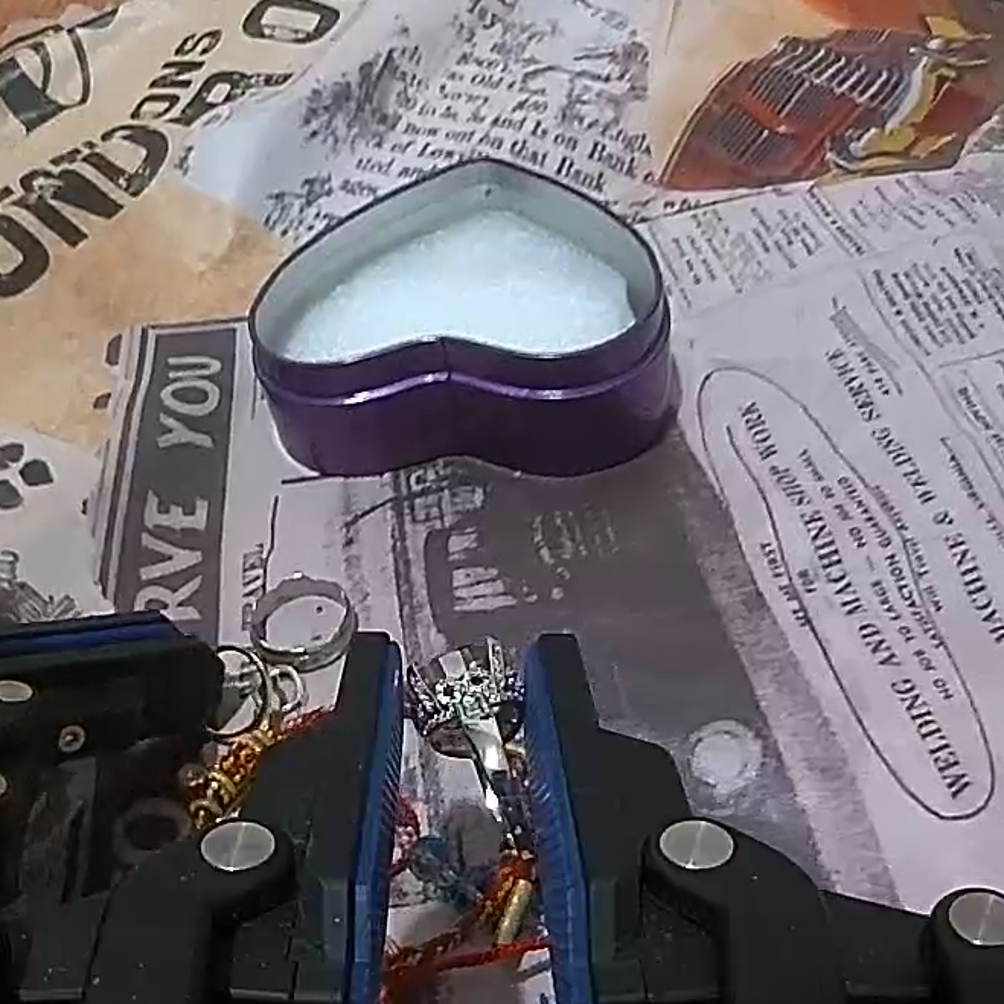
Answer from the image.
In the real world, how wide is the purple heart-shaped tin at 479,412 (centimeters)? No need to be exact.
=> 10 cm
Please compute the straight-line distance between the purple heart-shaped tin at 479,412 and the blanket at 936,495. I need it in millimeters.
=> 106 mm
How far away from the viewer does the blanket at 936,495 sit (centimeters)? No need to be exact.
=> 19 cm
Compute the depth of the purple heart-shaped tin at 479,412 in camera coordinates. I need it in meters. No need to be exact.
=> 0.21 m
